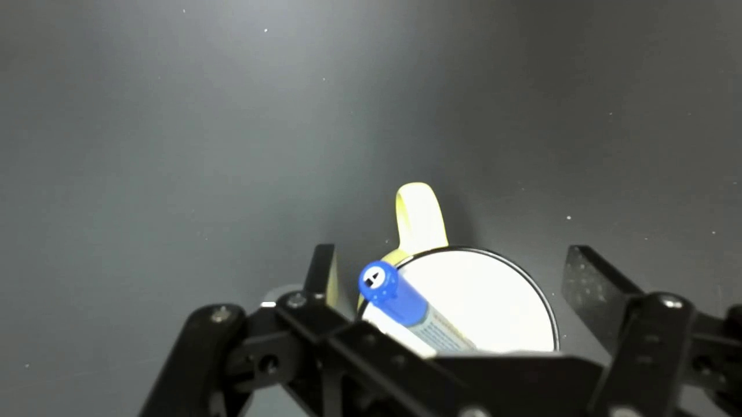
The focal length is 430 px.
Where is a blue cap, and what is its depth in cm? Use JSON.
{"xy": [387, 291], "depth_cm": 17.0}
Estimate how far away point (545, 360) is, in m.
0.095
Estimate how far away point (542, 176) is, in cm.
28.6
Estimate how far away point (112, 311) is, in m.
0.272
